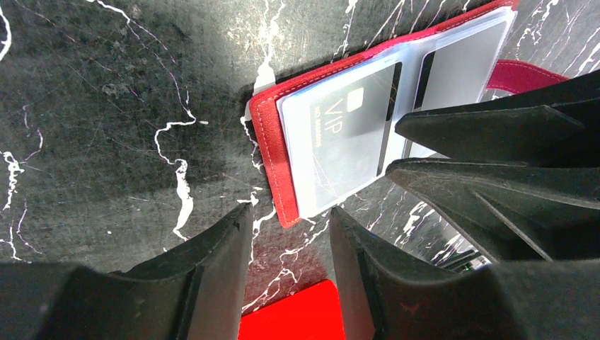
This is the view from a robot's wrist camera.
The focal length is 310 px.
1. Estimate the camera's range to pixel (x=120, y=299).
4.3 centimetres
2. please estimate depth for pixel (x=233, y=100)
12.9 centimetres
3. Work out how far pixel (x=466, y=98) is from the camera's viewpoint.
19.1 centimetres
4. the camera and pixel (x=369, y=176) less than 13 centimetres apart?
no
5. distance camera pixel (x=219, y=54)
11.4 centimetres
